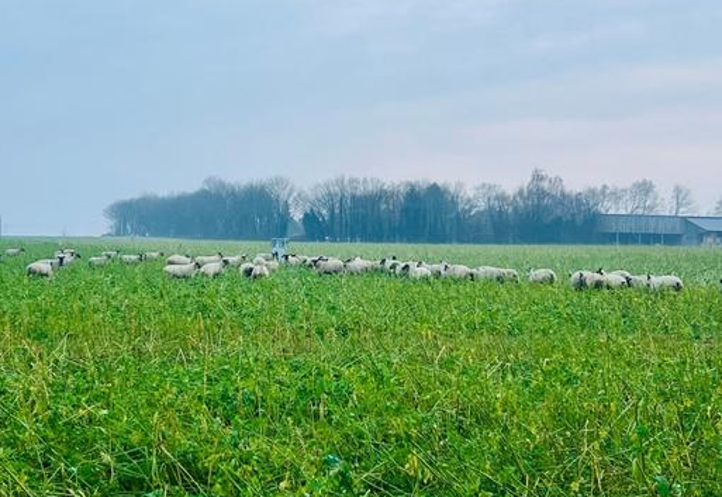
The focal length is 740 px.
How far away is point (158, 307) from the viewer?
13517 millimetres

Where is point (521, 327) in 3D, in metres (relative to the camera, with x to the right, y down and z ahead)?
(2.62, 1.29, 12.46)

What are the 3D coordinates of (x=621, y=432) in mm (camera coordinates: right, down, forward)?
(2209, 1570, 6527)

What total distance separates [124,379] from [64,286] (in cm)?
1044

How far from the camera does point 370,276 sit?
916 inches

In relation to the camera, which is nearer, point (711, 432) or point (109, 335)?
point (711, 432)

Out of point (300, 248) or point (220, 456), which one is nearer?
point (220, 456)

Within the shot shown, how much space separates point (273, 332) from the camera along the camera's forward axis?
1177cm

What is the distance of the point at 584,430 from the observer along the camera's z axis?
624 centimetres

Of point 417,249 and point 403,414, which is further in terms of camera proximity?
point 417,249

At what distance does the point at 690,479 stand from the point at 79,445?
4737 mm

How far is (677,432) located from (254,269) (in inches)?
673

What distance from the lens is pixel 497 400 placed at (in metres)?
7.10

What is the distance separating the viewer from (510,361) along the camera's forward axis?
32.0 ft

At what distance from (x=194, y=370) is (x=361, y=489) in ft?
11.6

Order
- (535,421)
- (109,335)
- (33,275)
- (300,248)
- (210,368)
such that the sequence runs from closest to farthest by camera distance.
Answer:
(535,421) < (210,368) < (109,335) < (33,275) < (300,248)

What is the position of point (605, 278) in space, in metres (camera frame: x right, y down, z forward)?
(6.67, 0.80, 20.81)

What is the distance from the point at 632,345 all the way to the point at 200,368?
6225 mm

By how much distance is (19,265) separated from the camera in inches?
1132

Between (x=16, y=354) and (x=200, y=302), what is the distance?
197 inches

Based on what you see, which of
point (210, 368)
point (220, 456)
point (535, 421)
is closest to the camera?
point (220, 456)

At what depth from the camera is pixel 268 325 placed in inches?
483

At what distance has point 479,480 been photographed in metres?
5.25
